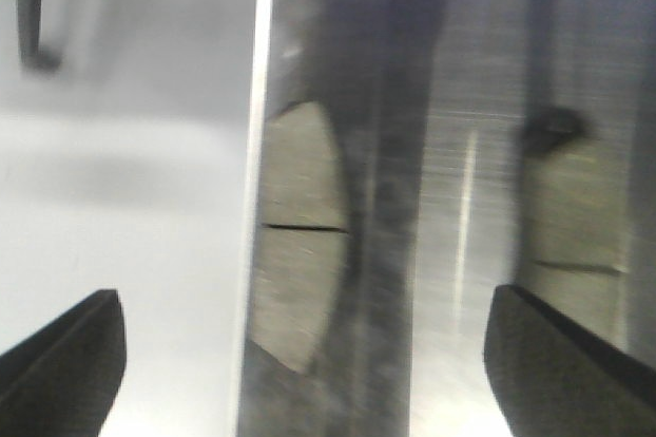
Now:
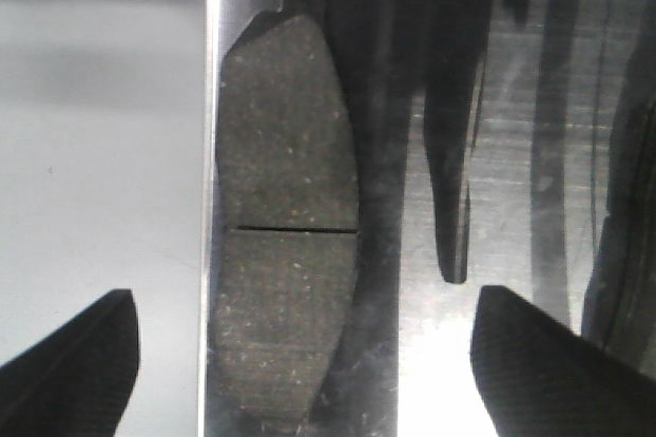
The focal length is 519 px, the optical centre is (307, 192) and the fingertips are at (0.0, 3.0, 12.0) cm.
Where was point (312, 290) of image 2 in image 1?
[317, 268]
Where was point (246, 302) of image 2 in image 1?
[274, 275]
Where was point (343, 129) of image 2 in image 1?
[337, 165]
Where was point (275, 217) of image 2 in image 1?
[293, 219]
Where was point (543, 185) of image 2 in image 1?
[462, 207]
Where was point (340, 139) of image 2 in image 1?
[335, 172]
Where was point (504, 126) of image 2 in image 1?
[434, 170]
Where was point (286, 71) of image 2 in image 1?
[301, 131]
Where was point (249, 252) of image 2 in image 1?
[277, 242]
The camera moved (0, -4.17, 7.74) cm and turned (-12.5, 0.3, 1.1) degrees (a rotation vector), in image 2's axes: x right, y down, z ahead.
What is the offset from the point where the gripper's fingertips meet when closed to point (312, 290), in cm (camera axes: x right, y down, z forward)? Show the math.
Match in image 1: (317, 268)
Lens distortion: small
Without the rotation = (317, 268) rotated by (12.5, -0.3, -1.1) degrees = (315, 154)
Parallax in y = 154 - 290 = -136 px
Pixels from centre = 154 - 192 = -38 px
Depth = (focal length × move down - pixels from centre × move ahead) / parallax = (519 × (-4.17) - (-38) × 7.74) / (-136) = (-2164.23 - (-294.12)) / (-136) = -1870.11 / (-136) = 13.8 cm
Right of the camera = (x - centre x) × depth / focal length = (312 - 307) × 13.8 / 519 = 0.1 cm
Down from the camera = (y - centre y) × depth / focal length = (290 - 192) × 13.8 / 519 = 2.6 cm
Offset = (right, down, depth) - fingertips = (0.1, 2.6, 13.8) - (0.0, 3.0, 12.0) = (0.1, -0.4, 1.8) cm
Between the fingers? no
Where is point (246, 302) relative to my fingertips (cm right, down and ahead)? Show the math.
Match in image 1: (274, 275)
Lens distortion: small
Without the rotation = (274, 275) rotated by (12.5, -0.3, -1.1) degrees = (272, 162)
Parallax in y = 162 - 302 = -140 px
Pixels from centre = 162 - 192 = -30 px
Depth = (focal length × move down - pixels from centre × move ahead) / parallax = (519 × (-4.17) - (-30) × 7.74) / (-140) = (-2164.23 - (-232.2)) / (-140) = -1932.03 / (-140) = 13.8 cm
Right of the camera = (x - centre x) × depth / focal length = (246 - 307) × 13.8 / 519 = -1.6 cm
Down from the camera = (y - centre y) × depth / focal length = (302 - 192) × 13.8 / 519 = 2.9 cm
Offset = (right, down, depth) - fingertips = (-1.6, 2.9, 13.8) - (0.0, 3.0, 12.0) = (-1.6, -0.1, 1.8) cm
Between the fingers? no
